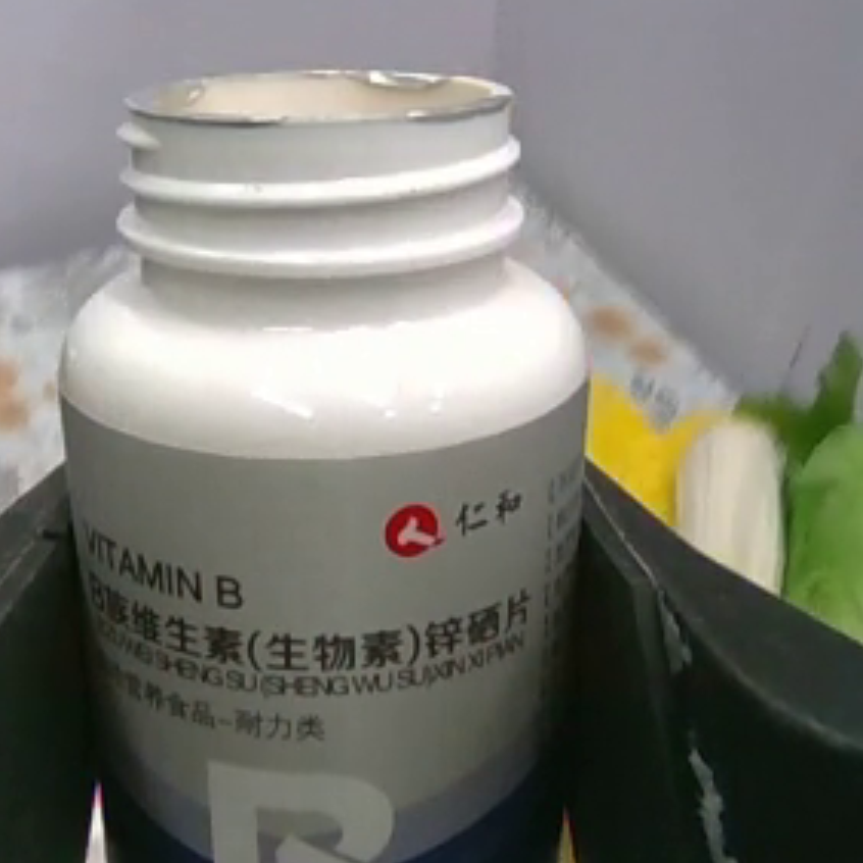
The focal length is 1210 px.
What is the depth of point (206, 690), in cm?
10.1
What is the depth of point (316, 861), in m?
0.105
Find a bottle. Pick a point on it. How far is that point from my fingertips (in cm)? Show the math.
Where the fingertips would meet: pixel (338, 474), depth ≈ 14.9 cm
Bottle: pixel (319, 491), depth ≈ 9.3 cm
Forward = object depth - fingertip depth = 9.3 - 14.9 = -5.6 cm
Right of the fingertips ≈ -0.1 cm
Down from the fingertips ≈ -0.6 cm
Straight-line distance = √(forward² + right² + down²) = √((-5.6)² + (-0.1)² + (-0.6)²) = 5.6 cm
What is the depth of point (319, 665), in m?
0.098
